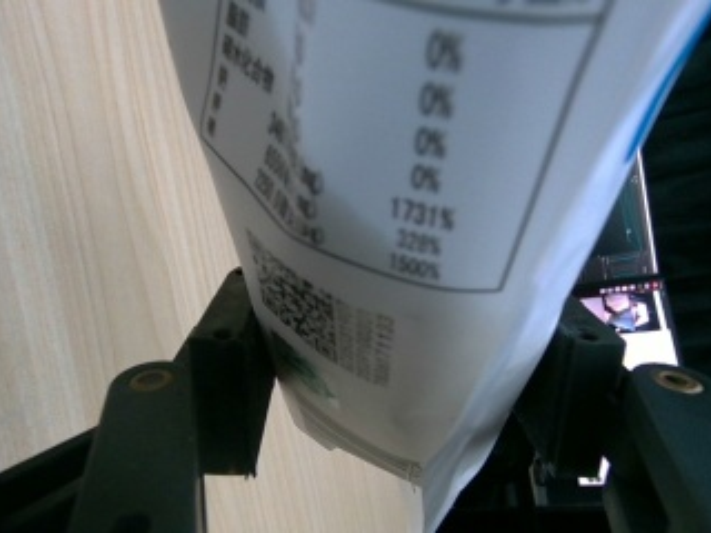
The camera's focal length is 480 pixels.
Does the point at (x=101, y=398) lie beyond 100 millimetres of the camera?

Yes

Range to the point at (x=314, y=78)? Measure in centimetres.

About 4.5 centimetres

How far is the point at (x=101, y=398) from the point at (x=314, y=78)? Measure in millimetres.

About 167 millimetres

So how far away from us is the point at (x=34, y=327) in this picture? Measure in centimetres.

About 15.1 centimetres

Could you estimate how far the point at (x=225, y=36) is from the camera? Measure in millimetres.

About 49 millimetres

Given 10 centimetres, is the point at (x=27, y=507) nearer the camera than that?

Yes

